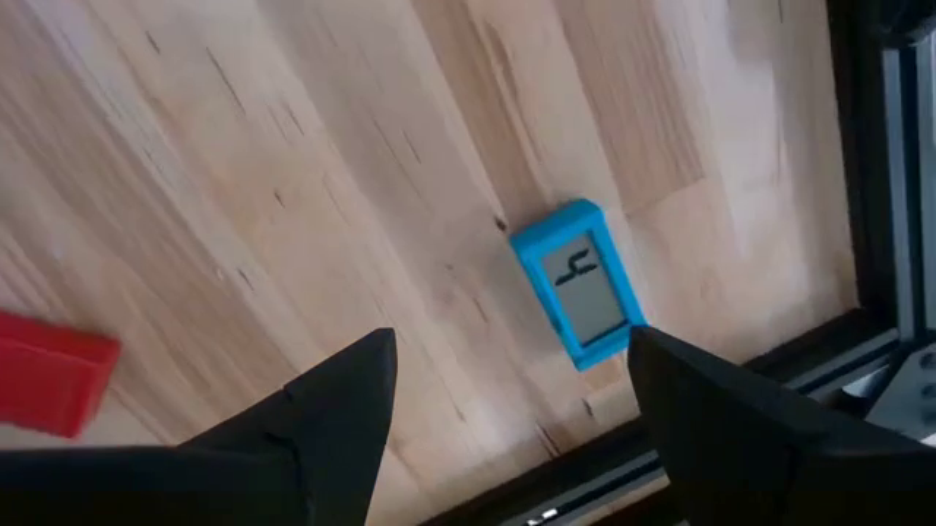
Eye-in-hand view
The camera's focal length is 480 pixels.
The black frame rail @ (863, 161), left or right of the fingertips, and how much?
[a] right by 5.7 inches
[b] left by 5.7 inches
-> [a]
How far does the arm still need to advance before the fingertips are even with the black frame rail @ (863, 161)?
[a] 3.9 inches
[b] 7.6 inches
[c] 5.4 inches
-> [a]
